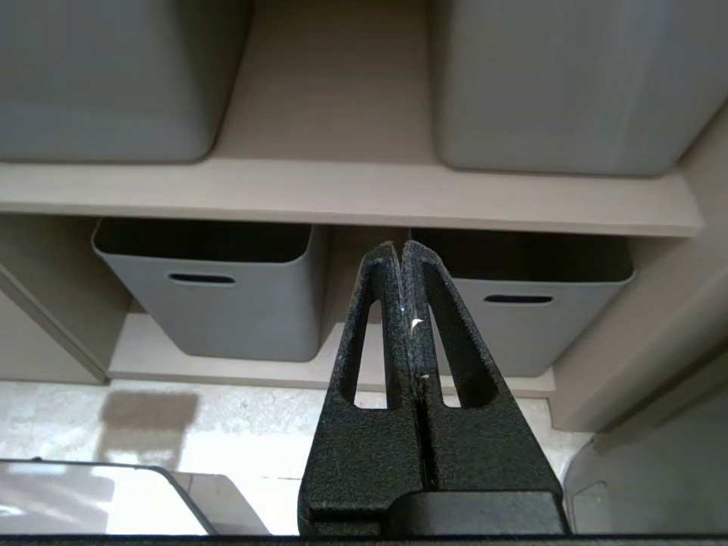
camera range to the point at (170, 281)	578 millimeters
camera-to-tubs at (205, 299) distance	611 millimeters
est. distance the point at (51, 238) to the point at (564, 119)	590 millimeters
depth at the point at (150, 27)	348 millimeters
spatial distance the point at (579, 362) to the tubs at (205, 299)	508 millimeters
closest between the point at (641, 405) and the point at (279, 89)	The point at (279, 89)
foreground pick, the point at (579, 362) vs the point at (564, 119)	The point at (564, 119)
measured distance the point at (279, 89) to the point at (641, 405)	616 millimeters
